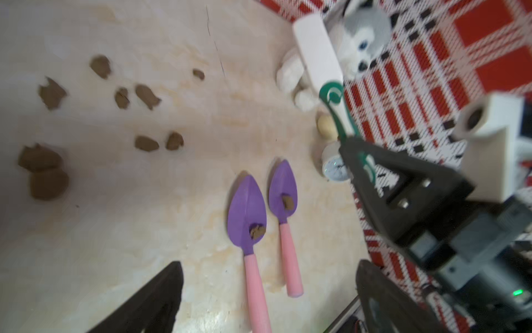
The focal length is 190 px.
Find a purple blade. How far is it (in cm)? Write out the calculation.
Location: (283, 186)
Edges: (283, 161), (283, 222)
Size in the image = 222 - 161 = 61 px
True size ≈ 10.7 cm
Distance from the camera = focal length × true size / size in the image = 190 × 10.7 / 61 = 33.3 cm
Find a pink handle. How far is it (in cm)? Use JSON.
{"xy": [291, 266], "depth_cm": 29.4}
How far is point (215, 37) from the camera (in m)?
0.362
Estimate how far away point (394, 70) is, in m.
0.505
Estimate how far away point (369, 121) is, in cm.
55.9
